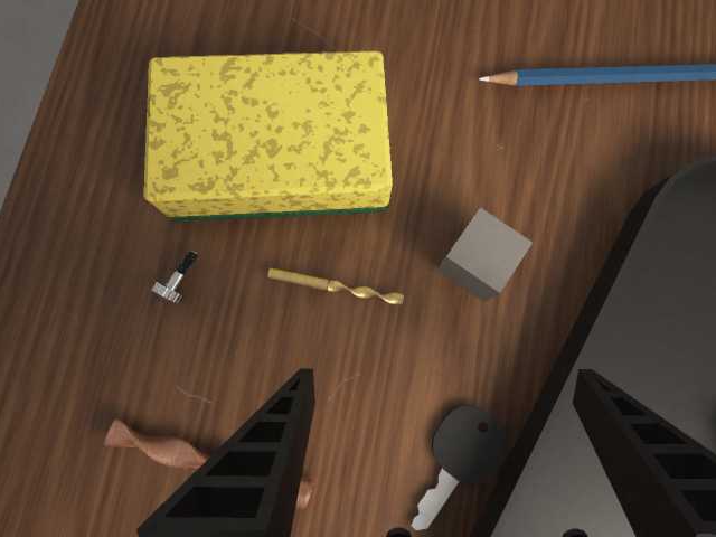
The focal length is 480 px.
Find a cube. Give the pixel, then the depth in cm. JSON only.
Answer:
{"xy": [484, 255], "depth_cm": 18.3}

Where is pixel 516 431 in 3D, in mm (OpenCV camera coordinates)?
(64, 66, 193)

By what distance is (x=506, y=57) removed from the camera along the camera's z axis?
0.23m

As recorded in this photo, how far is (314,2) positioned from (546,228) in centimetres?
15.4

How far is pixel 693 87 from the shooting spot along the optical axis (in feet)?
0.74

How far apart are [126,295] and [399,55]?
6.41 inches

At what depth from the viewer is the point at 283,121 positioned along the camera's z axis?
0.623 ft

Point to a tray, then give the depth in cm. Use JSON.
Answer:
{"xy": [705, 344], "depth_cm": 19.7}

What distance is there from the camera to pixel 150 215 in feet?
0.70

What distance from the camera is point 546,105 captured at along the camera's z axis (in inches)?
8.78

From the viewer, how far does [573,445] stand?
0.619 ft

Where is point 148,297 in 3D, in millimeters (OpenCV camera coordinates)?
(-87, 12, 205)

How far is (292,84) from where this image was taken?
19.3 centimetres

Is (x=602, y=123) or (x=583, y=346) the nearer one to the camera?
(x=583, y=346)

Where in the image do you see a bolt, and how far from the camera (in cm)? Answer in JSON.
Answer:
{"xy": [176, 280], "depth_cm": 19.8}

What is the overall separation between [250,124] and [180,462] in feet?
0.43

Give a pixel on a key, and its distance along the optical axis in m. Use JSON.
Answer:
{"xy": [461, 457], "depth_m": 0.188}

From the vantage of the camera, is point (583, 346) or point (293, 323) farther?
point (293, 323)

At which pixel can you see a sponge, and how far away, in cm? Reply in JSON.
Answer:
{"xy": [267, 135], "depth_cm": 18.9}

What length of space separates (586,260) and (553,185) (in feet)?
0.12

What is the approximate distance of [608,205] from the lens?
21.3 cm

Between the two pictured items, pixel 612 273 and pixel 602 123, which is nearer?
pixel 612 273
